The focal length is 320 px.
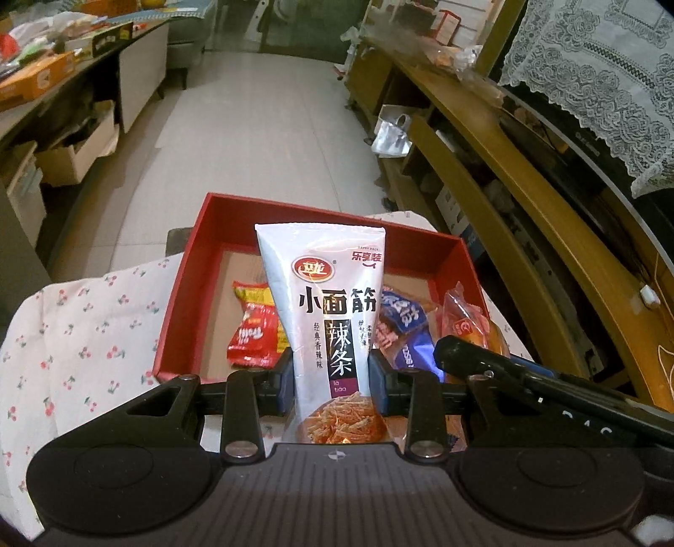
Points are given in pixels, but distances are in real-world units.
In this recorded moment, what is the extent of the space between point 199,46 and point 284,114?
60.4 centimetres

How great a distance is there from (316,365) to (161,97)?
1468 millimetres

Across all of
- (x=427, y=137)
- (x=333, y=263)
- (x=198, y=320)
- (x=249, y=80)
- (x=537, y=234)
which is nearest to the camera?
(x=333, y=263)

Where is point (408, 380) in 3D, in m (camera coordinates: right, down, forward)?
(0.025, 0.033, 0.103)

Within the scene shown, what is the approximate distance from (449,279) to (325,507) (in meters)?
0.340

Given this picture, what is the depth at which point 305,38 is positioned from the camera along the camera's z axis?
5.977 ft

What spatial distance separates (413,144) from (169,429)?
0.837 meters

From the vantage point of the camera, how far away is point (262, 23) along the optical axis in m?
1.726

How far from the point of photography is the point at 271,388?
0.334 feet

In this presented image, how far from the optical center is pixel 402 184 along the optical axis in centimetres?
79.7

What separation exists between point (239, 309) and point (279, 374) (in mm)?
197

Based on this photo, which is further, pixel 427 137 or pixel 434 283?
pixel 427 137

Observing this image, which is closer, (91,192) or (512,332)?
(512,332)

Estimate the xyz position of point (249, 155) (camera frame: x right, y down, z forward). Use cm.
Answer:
(-27.6, -41.0, 93.0)

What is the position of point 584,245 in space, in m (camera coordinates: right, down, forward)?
(0.376, -0.057, 0.362)

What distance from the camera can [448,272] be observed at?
35.5 cm

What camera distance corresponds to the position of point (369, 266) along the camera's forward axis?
0.163 m

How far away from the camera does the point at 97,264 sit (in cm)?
56.3

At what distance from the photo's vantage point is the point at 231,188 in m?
0.818

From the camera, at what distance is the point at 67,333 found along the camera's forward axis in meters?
0.217

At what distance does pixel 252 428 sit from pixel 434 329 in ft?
0.996

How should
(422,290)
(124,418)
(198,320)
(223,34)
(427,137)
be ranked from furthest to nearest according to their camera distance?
1. (223,34)
2. (427,137)
3. (422,290)
4. (198,320)
5. (124,418)

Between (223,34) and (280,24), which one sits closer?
(280,24)
